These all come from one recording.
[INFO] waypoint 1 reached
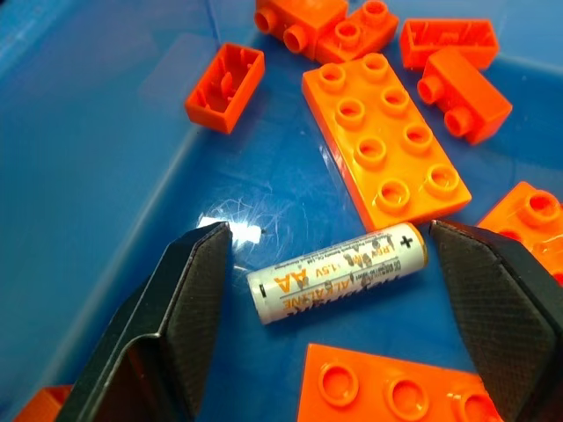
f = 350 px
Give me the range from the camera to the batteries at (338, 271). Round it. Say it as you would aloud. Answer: Nine centimetres.
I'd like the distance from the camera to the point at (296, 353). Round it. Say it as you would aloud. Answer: Nine centimetres.
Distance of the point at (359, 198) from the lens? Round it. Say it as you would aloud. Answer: Eleven centimetres.
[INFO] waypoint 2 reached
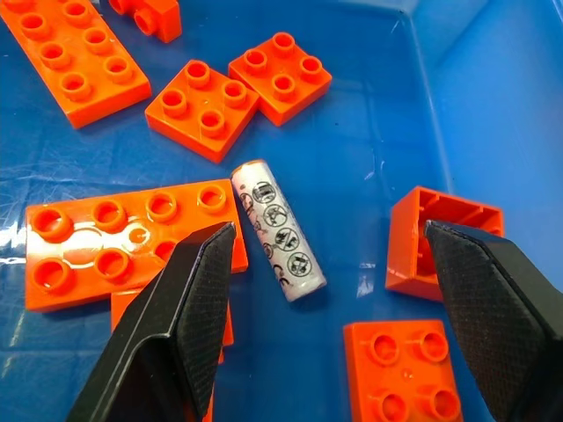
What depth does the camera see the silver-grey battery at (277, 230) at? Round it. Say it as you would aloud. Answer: Twelve centimetres.
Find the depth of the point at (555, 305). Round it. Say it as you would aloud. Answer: Six centimetres.
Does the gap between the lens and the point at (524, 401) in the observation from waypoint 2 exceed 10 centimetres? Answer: No.
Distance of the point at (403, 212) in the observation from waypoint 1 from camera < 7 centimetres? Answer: No.
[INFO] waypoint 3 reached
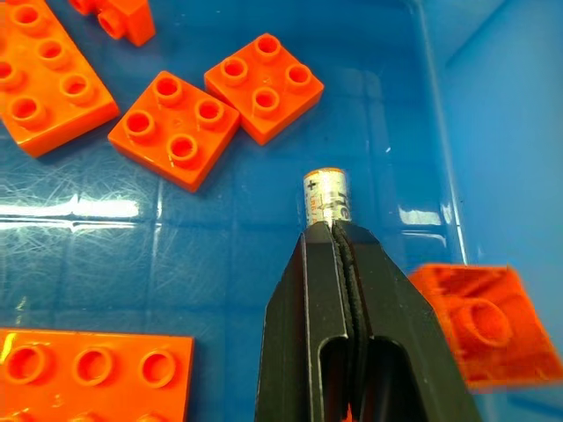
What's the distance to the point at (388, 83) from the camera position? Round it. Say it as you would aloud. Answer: Fifteen centimetres.
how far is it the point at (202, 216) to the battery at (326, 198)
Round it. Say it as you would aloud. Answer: Four centimetres.
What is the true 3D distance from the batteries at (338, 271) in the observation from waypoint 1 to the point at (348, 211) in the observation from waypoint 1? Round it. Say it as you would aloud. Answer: Three centimetres.
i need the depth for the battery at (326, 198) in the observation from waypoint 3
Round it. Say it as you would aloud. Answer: Eleven centimetres.
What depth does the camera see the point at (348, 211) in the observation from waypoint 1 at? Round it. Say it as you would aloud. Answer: Eleven centimetres.
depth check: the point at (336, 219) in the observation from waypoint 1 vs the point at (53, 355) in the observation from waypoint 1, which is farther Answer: The point at (336, 219) in the observation from waypoint 1.
